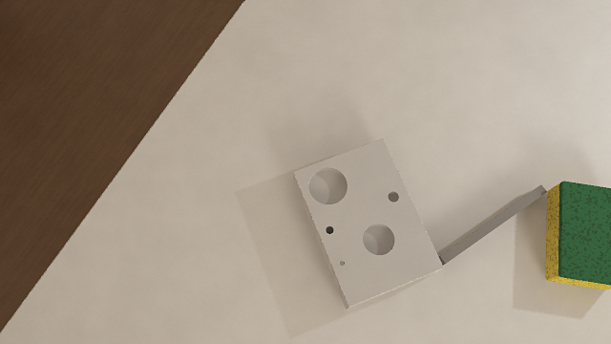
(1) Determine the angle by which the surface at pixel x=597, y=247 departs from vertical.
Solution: 90°.
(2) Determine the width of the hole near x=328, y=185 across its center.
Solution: 4.0 centimetres.
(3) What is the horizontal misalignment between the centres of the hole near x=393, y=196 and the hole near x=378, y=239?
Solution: 4.8 centimetres.
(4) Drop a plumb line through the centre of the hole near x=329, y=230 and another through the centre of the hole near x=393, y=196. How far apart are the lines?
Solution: 7.5 centimetres.
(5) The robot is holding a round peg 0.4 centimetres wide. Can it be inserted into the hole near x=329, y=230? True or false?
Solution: True.
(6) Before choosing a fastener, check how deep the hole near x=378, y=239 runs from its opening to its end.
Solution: 1.0 centimetres.
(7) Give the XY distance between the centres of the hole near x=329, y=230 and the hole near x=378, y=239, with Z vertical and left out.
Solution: 5.0 centimetres.
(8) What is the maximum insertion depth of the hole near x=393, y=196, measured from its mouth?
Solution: 0.8 centimetres.
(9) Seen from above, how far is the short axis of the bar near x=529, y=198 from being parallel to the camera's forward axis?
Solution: 34°.
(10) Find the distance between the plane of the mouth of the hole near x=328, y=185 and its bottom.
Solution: 1.0 centimetres.
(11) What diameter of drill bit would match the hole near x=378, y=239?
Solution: 3.2 centimetres.
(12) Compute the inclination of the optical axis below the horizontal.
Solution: 72°.
